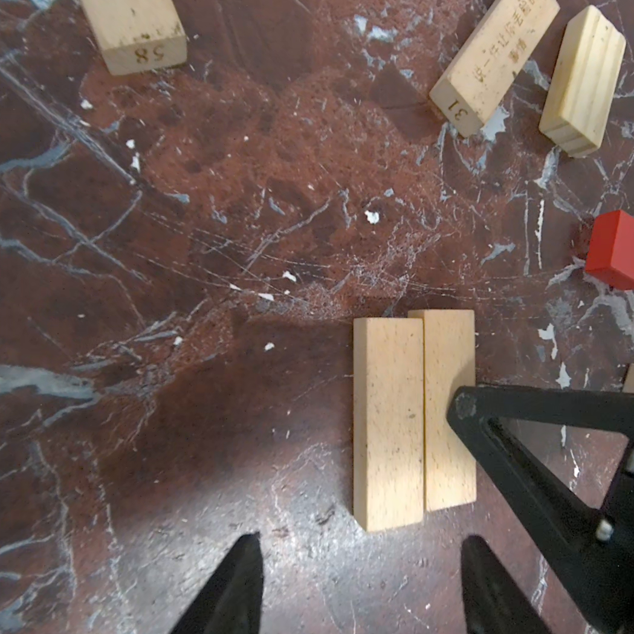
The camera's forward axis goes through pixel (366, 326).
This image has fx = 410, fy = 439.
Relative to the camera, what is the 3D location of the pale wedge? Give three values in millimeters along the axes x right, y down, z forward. [105, -113, 198]
